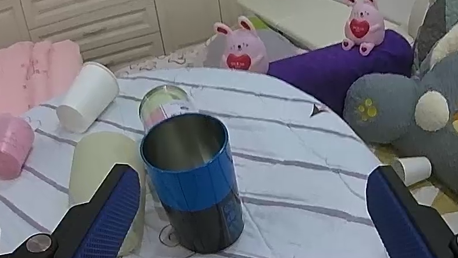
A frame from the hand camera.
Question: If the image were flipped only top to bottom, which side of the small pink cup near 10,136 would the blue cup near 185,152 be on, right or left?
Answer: right

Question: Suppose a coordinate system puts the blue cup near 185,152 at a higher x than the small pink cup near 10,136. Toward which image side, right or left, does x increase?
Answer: right

